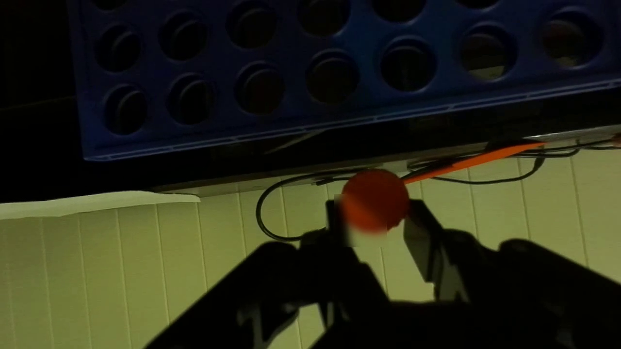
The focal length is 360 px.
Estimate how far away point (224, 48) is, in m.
0.170
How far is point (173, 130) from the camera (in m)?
0.172
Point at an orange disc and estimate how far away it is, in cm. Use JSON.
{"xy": [374, 199], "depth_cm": 15.5}
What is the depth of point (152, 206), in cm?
68.3
